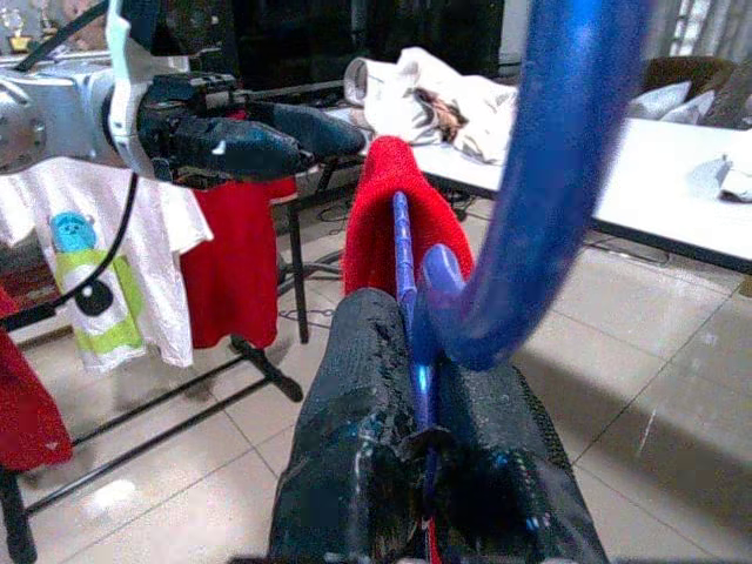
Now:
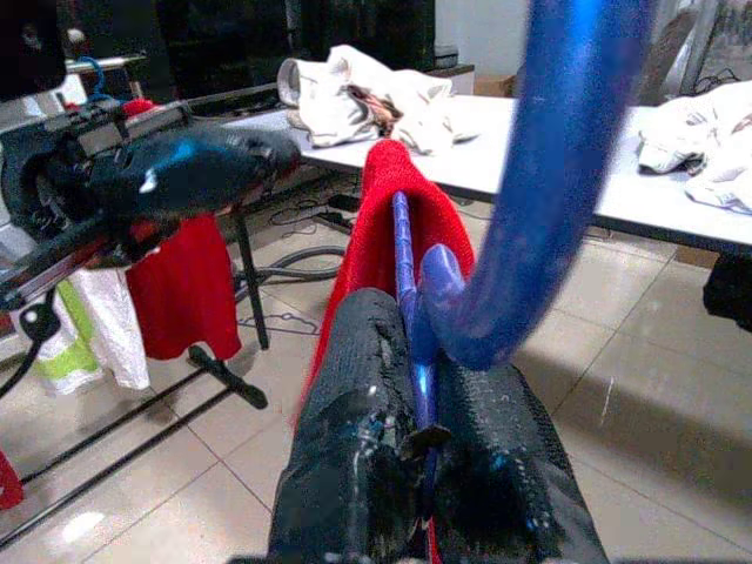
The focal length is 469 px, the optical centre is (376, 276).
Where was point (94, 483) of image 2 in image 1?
[133, 455]
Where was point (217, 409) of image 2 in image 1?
[255, 397]
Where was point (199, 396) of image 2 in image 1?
[237, 383]
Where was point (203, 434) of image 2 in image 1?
[239, 420]
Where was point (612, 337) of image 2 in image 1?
[663, 368]
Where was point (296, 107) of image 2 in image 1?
[361, 106]
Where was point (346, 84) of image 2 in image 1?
[413, 86]
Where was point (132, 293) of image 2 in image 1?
[184, 275]
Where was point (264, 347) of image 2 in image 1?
[304, 341]
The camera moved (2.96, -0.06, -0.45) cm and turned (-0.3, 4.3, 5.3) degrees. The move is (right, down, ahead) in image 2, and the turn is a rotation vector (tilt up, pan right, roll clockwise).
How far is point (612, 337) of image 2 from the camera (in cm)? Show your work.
Match in image 1: (663, 368)
Lens distortion: small
Without the rotation = (663, 368) rotated by (0.3, -4.3, -5.3) degrees = (623, 338)
Disparity in x = 623 - 612 = 11 px
Pixels from centre = 623 - 376 = 247 px
Depth = (focal length * move right - pixels from centre * move ahead) / disparity = (469 * 2.96 - 247 * (-0.45)) / 11 = (1388.24 - (-111.15)) / 11 = 1499.39 / 11 = 136.3 cm
